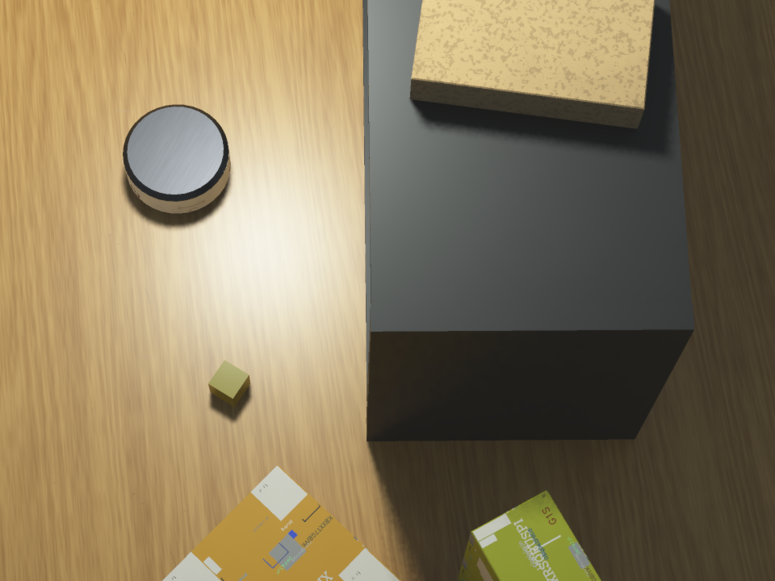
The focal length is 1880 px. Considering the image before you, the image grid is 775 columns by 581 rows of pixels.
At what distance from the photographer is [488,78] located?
1.238 metres

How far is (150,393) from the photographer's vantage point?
1.471 meters

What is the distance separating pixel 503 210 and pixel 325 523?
1.014ft

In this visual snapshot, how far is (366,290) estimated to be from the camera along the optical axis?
4.871 feet

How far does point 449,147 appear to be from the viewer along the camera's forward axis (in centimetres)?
125.6

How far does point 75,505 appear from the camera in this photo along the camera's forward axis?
1439mm

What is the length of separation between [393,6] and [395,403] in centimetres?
28.7

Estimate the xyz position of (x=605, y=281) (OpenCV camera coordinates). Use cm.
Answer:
(14.2, -0.6, 122.6)

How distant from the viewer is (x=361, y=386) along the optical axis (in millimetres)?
1476

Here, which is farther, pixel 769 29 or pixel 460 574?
pixel 769 29

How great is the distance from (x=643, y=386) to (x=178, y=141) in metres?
0.432

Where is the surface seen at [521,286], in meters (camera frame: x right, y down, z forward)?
(0.087, -0.002, 1.223)

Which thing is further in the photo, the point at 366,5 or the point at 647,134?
the point at 366,5

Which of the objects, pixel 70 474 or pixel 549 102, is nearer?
pixel 549 102

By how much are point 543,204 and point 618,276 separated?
69mm

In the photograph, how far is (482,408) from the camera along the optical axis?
138.0 cm

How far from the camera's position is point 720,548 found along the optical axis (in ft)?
4.718
